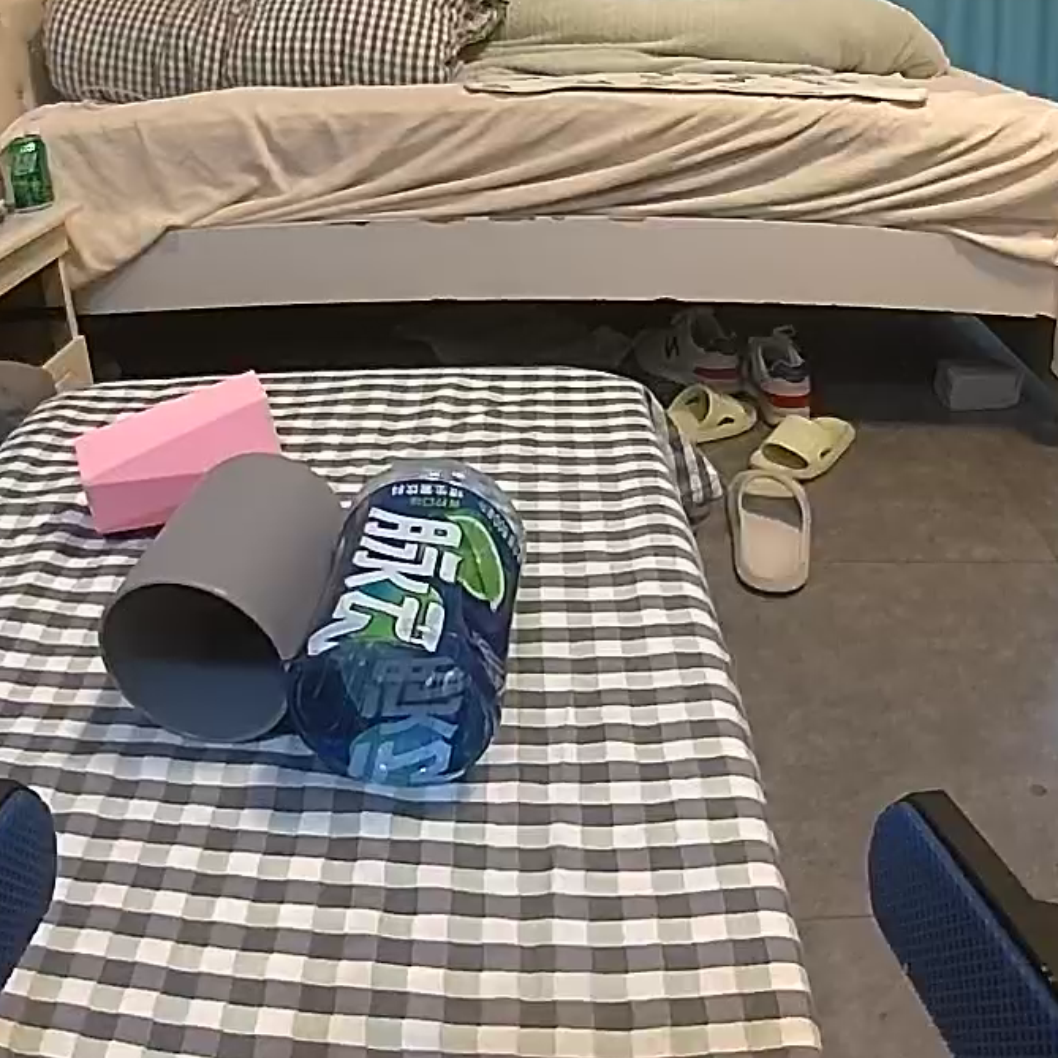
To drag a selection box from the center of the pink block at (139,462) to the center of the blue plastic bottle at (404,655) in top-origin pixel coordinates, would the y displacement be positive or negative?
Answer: positive
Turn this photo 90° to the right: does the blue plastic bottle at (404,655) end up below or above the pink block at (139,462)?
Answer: below
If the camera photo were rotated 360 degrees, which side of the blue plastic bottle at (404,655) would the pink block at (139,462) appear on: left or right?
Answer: left
